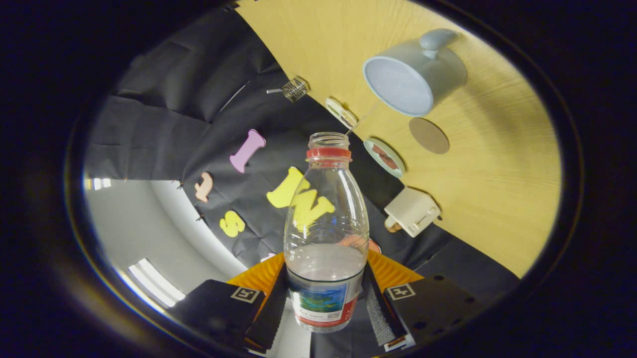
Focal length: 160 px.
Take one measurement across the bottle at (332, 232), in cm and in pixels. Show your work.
Real span ~ 5.5 cm
Endpoints: (284, 232), (368, 232)
Span in the image = 368 - 284 = 84 px
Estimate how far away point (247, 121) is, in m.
0.877
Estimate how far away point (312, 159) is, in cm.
10.6
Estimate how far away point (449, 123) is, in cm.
17.9
